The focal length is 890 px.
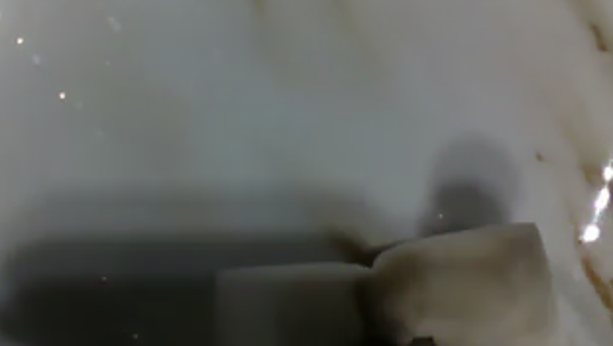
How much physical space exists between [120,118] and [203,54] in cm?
2.7

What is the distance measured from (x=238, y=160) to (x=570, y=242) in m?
0.102

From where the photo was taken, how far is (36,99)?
0.708 ft

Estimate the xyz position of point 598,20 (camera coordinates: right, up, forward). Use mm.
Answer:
(85, 44, 264)

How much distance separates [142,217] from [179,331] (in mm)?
31

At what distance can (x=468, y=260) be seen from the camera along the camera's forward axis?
0.651 ft

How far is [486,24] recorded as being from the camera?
0.830ft

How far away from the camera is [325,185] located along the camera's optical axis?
0.787ft

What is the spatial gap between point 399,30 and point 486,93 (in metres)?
0.031

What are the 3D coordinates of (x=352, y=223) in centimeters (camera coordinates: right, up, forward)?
(1.2, -1.4, 24.3)

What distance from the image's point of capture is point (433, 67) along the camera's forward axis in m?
0.248

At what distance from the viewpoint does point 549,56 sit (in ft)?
0.851

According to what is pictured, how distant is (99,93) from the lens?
0.724ft

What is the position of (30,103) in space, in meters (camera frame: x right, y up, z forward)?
(-0.068, 0.017, 0.215)

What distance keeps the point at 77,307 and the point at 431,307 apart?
89mm

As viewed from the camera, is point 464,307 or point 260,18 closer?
point 464,307

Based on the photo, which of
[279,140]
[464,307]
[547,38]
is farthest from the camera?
[547,38]

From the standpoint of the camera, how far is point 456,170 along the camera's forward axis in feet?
0.826

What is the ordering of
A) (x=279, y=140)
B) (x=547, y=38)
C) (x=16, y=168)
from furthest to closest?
(x=547, y=38), (x=279, y=140), (x=16, y=168)

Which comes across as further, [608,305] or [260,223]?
[608,305]

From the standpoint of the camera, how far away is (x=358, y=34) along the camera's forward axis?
24.1 cm

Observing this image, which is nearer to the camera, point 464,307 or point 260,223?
point 464,307

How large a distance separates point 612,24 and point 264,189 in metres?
0.115
